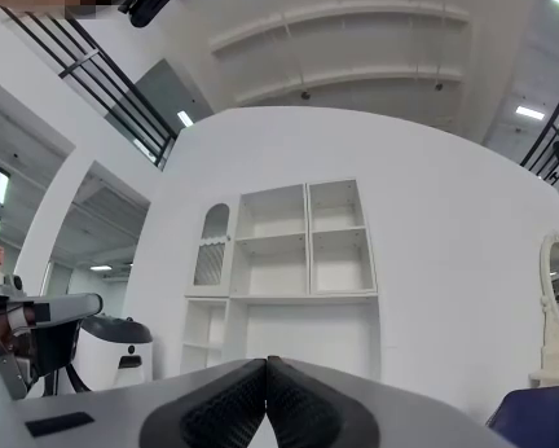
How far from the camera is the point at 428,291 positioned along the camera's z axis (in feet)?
2.73

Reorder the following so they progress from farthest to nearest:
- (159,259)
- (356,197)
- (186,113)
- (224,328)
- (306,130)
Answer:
1. (186,113)
2. (306,130)
3. (159,259)
4. (356,197)
5. (224,328)

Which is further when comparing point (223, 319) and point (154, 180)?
point (154, 180)

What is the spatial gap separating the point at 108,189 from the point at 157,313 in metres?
1.72

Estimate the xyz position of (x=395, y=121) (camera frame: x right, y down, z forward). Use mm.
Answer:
(1004, -923, 1547)

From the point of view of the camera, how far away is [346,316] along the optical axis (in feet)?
3.02

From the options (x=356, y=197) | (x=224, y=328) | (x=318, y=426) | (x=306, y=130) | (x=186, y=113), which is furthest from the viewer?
(x=186, y=113)

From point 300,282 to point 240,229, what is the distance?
1.532ft

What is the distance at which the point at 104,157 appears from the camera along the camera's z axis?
148.0 centimetres

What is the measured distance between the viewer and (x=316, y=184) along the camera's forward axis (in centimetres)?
108.8

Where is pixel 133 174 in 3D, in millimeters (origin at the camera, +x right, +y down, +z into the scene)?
(-1553, -601, 1817)

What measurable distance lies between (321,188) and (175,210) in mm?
1348

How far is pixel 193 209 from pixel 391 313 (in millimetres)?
1625

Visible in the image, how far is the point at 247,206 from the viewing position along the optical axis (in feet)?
4.22

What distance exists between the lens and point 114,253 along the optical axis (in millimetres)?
3747

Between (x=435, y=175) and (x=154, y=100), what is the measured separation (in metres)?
4.40

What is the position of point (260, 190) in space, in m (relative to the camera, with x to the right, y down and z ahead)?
(-0.110, -0.199, 1.177)

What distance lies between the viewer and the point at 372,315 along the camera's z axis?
2.713 ft

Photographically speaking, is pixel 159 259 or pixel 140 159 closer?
pixel 159 259

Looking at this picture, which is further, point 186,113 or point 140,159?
point 186,113

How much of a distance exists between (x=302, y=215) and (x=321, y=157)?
52.5 cm

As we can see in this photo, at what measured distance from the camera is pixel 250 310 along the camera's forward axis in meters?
1.07

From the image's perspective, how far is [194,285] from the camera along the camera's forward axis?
3.168 feet
